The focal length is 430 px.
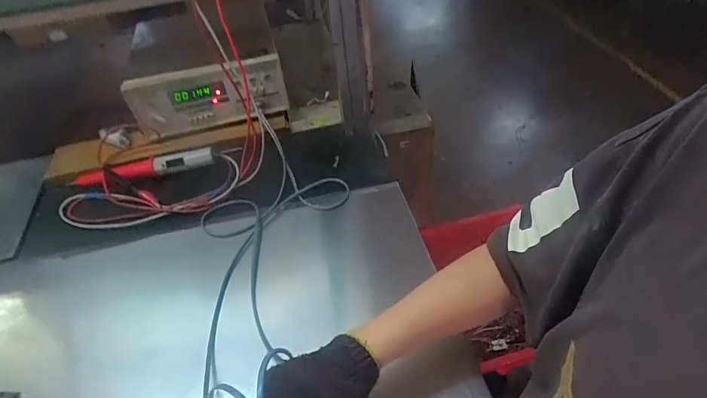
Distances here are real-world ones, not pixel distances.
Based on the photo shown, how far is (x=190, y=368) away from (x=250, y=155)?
0.403 m

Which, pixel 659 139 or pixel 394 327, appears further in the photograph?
pixel 394 327

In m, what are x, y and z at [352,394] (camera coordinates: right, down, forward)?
(-0.001, 0.169, 0.369)

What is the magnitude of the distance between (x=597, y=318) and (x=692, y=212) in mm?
87

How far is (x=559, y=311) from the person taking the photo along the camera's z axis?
0.375 m

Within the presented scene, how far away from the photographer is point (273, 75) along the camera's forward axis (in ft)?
2.712

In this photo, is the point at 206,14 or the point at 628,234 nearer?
the point at 628,234

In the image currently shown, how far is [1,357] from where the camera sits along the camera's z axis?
0.598m

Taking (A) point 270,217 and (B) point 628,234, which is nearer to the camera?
(B) point 628,234

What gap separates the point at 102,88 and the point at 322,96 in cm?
49.9

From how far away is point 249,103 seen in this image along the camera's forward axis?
0.749 m

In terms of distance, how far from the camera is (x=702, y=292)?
0.217 meters

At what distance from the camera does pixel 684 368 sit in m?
0.209

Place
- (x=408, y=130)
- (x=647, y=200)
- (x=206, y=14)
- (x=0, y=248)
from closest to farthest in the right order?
1. (x=647, y=200)
2. (x=206, y=14)
3. (x=0, y=248)
4. (x=408, y=130)

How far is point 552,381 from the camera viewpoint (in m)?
0.356

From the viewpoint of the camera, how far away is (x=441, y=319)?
17.52 inches

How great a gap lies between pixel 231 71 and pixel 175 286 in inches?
14.53

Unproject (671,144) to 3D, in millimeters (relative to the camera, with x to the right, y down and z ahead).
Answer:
(192, -33, 259)

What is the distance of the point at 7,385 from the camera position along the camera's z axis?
0.608m

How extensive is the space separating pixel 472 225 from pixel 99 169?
98.2 cm

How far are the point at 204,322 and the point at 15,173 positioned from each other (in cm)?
52.5

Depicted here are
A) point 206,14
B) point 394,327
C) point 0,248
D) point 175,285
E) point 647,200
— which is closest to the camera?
point 647,200

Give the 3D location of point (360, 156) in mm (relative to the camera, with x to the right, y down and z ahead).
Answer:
(17, -100, 1002)
